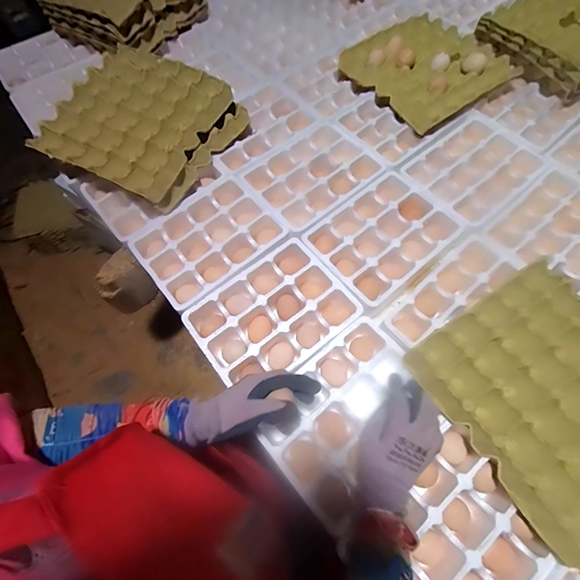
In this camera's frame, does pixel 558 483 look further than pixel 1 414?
Yes

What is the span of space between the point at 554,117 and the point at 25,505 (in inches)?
39.32

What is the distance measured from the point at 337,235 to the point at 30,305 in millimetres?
1432

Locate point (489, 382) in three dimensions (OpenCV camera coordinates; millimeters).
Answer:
(271, 126, 451)

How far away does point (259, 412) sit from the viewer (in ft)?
1.208

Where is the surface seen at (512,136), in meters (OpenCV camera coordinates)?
(0.454, -0.314, 0.675)

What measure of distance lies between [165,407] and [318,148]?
566 millimetres

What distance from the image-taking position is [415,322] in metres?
0.521

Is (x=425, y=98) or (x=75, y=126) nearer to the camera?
(x=75, y=126)

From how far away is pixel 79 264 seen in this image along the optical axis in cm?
151.5

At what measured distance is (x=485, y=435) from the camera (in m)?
0.437

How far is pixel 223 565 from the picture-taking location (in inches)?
9.10

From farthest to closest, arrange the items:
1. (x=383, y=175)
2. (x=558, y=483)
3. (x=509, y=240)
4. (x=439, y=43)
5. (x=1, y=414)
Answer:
(x=439, y=43) > (x=383, y=175) > (x=509, y=240) > (x=558, y=483) > (x=1, y=414)

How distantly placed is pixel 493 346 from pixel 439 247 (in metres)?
0.192

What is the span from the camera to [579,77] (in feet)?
2.220

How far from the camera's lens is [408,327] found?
0.521 metres

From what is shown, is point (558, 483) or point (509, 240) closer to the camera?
point (558, 483)

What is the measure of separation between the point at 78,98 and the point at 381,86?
2.038ft

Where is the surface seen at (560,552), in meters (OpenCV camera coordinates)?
(0.308, 0.299, 0.377)

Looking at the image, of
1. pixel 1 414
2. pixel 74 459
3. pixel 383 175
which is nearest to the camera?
pixel 74 459

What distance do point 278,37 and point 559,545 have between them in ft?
3.718

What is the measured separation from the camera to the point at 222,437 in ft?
1.219

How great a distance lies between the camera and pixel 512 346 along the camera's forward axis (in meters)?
0.457
